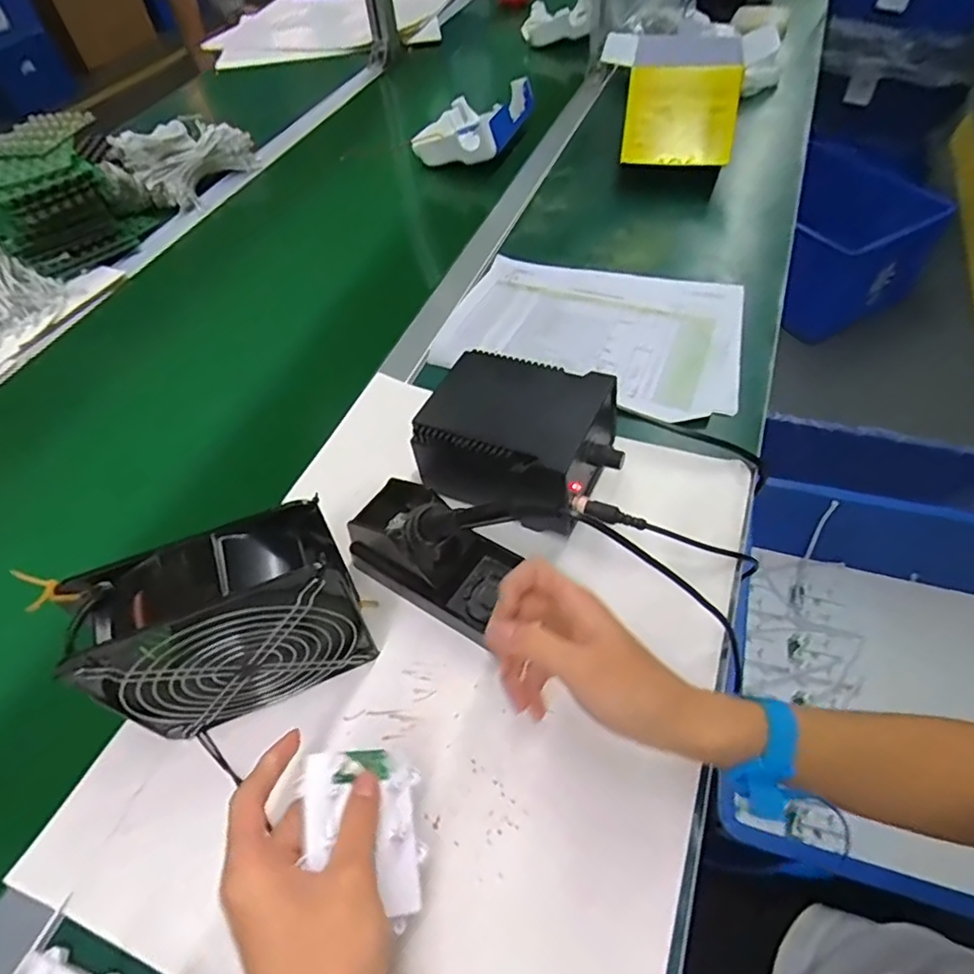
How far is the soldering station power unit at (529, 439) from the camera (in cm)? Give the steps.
Endpoints: (412, 428), (616, 428)
Real span ≈ 17.8 cm
Span in the image = 616 − 412 = 204 px
Focal length ≈ 600 px
Distance = focal length × real span ÷ span in the image = 600 × 17.8 ÷ 204 = 52.4 cm
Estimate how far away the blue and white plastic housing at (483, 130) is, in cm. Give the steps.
Endpoints: (411, 146), (533, 109)
Real span ≈ 20.2 cm
Span in the image = √((533 − 411)² + (146 − 109)²) = 127 px
Distance = focal length × real span ÷ span in the image = 600 × 20.2 ÷ 127 = 95.4 cm
